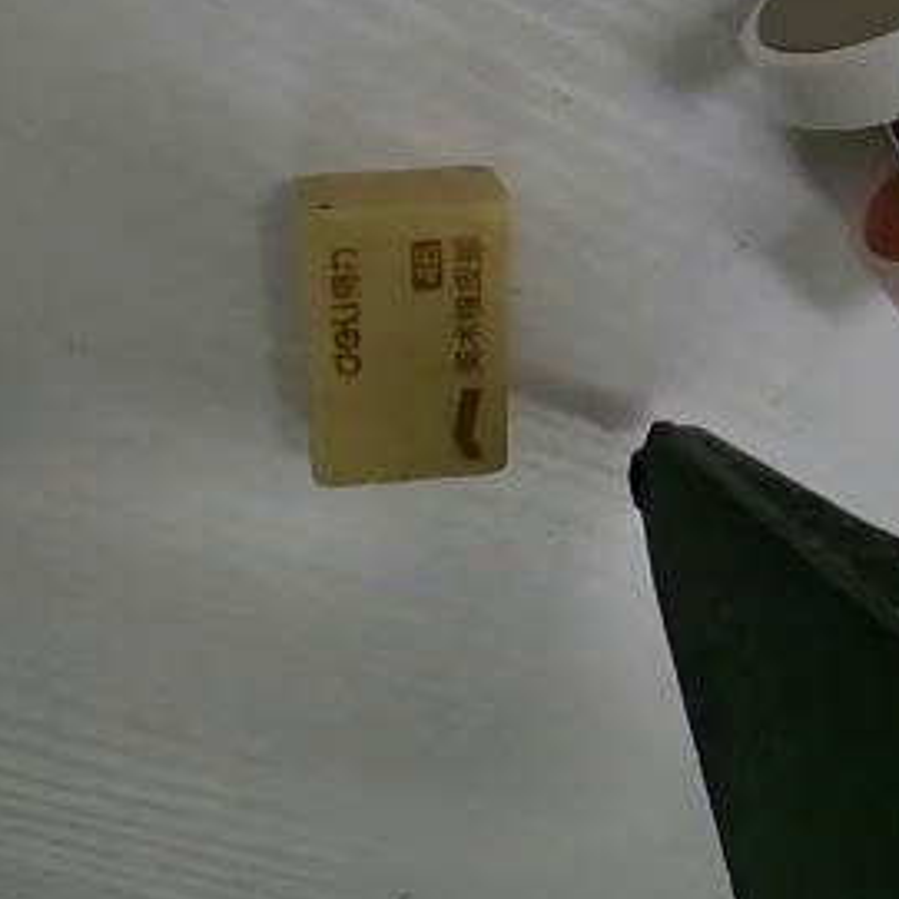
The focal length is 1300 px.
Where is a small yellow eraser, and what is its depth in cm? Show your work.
Pixel: (399, 253)
Edges: (399, 173), (416, 478)
Apparent size = √((416 - 399)² + (478 - 173)²) = 305 px
True size ≈ 3.3 cm
Depth = focal length × true size / apparent size = 1300 × 3.3 / 305 = 14.1 cm
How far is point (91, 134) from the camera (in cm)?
13.6
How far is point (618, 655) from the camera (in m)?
0.170
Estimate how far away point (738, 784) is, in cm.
11.3
